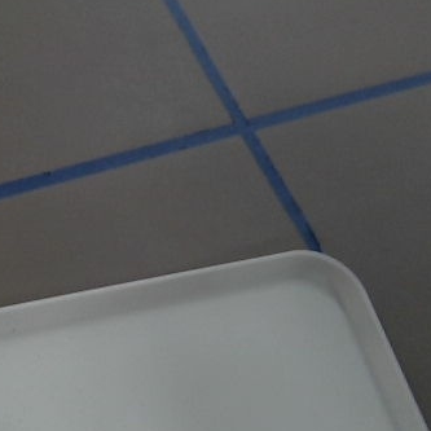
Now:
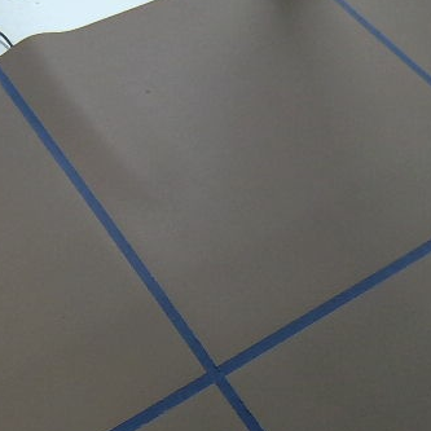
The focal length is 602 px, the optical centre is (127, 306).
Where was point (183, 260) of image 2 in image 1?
[224, 12]
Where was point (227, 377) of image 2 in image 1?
[255, 132]
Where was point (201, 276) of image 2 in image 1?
[242, 31]
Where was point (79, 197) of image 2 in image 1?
out of view
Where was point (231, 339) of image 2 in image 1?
[266, 97]
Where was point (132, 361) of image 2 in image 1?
[148, 94]
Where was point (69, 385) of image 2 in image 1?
[70, 101]
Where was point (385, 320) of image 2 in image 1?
out of view
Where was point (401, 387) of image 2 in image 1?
out of view
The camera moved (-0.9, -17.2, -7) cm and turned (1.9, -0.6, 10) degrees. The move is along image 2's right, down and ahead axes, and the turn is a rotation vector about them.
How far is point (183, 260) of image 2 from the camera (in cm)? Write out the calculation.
In image 1: (224, 12)
Lens distortion: small
Without the rotation = (224, 12) rotated by (-1.9, 0.6, -10) degrees = (179, 23)
Shift in y = 23 − 260 = -237 px
Pixels from centre = 23 − 306 = -283 px
Depth = (focal length × move down − pixels from centre × move ahead) ÷ shift = (602 × (-17.2) − (-283) × (-7)) ÷ (-237) = (-10354.4 − 1981) ÷ (-237) = -12335.4 ÷ (-237) = 52.0 cm
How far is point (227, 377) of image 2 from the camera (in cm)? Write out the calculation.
In image 1: (255, 132)
Lens distortion: small
Without the rotation = (255, 132) rotated by (-1.9, 0.6, -10) degrees = (230, 133)
Shift in y = 133 − 377 = -244 px
Pixels from centre = 133 − 306 = -173 px
Depth = (focal length × move down − pixels from centre × move ahead) ÷ shift = (602 × (-17.2) − (-173) × (-7)) ÷ (-244) = (-10354.4 − 1211) ÷ (-244) = -11565.4 ÷ (-244) = 47.4 cm
